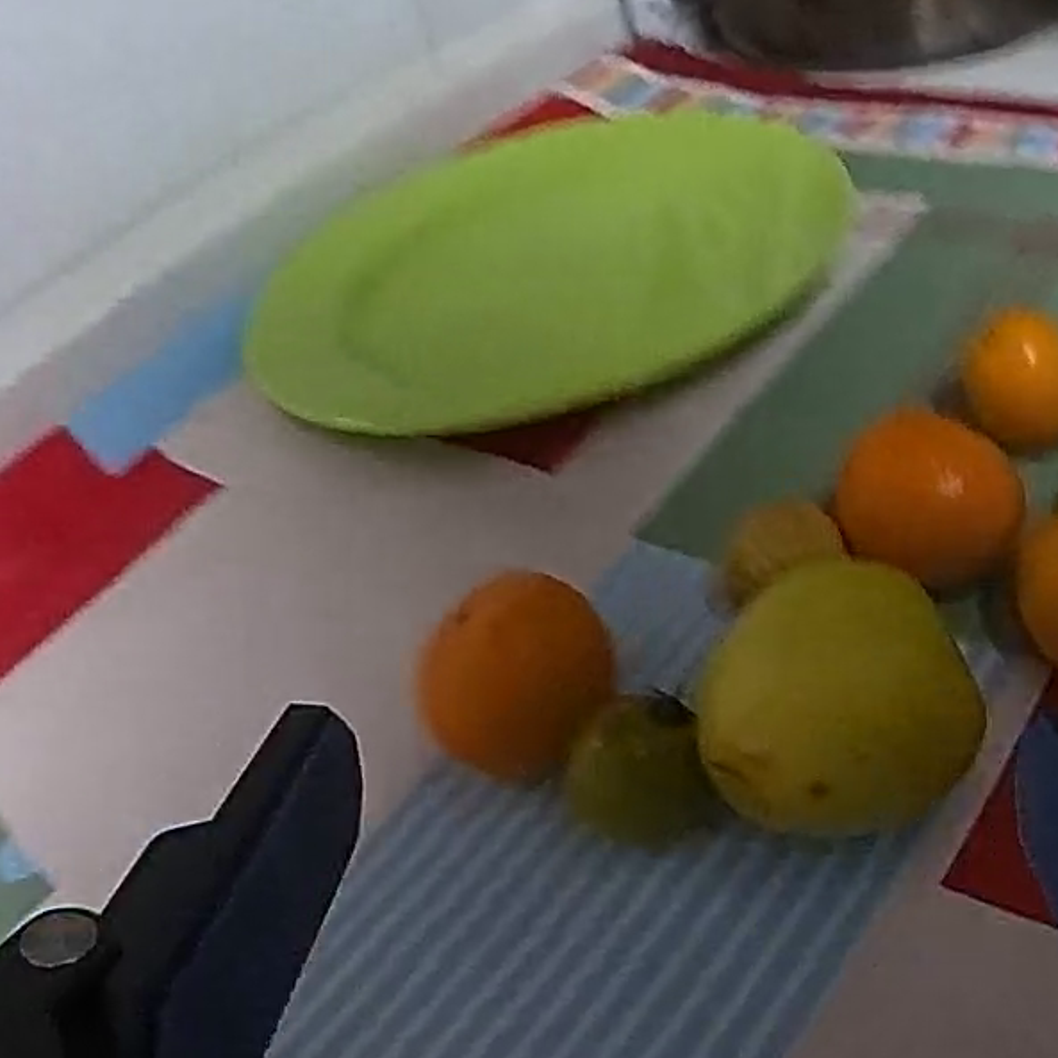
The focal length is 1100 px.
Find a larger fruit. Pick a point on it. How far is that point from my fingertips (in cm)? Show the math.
Where the fingertips would meet: pixel (685, 717), depth ~ 13.1 cm
Larger fruit: pixel (843, 716), depth ~ 17.0 cm
Forward = object depth - fingertip depth = 17.0 - 13.1 = 3.9 cm
Right of the fingertips ~ 2.5 cm
Down from the fingertips ~ 1.0 cm
Straight-line distance = sqrt(forward**2 + right**2 + down**2) = sqrt(3.9**2 + 2.5**2 + 1.0**2) = 4.7 cm
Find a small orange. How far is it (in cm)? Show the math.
Position in the image: (516, 668)
Opposite edges: (453, 755), (578, 590)
Size in the image = sqrt((578 - 453)**2 + (755 - 590)**2) = 207 px
Real size ~ 4.1 cm
Distance from the camera = focal length * real size / size in the image = 1100 * 4.1 / 207 = 21.8 cm
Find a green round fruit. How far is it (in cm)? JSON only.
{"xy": [634, 780], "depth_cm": 18.7}
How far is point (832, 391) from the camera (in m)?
0.30
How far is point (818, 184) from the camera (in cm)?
37.7
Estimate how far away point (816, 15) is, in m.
0.49
